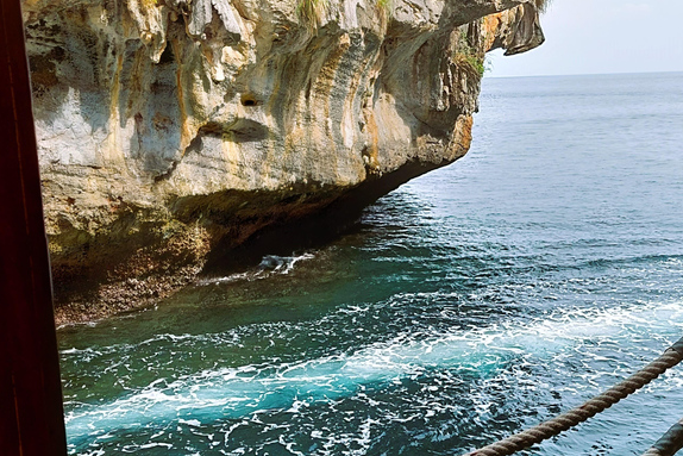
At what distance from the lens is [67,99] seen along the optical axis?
31.2 ft

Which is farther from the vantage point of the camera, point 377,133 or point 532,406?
point 377,133

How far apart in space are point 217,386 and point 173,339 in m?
1.55

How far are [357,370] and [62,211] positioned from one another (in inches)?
174

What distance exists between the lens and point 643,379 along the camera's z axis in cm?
198

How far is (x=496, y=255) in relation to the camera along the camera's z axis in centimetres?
1595

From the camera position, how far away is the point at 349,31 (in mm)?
10496

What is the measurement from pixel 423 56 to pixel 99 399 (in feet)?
28.3

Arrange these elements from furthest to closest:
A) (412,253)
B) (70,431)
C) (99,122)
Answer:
(412,253) > (99,122) > (70,431)

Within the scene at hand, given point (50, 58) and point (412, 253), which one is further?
point (412, 253)

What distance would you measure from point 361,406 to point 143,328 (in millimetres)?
3880

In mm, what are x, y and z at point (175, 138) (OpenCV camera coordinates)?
(-2321, -1252, 10305)

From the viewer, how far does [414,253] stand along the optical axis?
15.3m

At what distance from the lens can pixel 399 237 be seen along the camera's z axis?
16607mm

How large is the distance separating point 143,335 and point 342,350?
2.85 m

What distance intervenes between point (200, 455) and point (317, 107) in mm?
6112

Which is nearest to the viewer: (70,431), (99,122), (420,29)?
(70,431)

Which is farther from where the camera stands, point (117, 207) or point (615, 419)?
point (117, 207)

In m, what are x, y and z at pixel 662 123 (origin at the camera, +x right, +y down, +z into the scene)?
(23.41, -7.65, 52.37)

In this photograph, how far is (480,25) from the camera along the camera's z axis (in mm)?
14607

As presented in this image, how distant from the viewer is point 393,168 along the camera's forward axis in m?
14.2

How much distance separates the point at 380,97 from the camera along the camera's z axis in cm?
1399

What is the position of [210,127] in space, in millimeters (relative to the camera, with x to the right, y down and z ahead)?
(-1927, -1469, 10780)
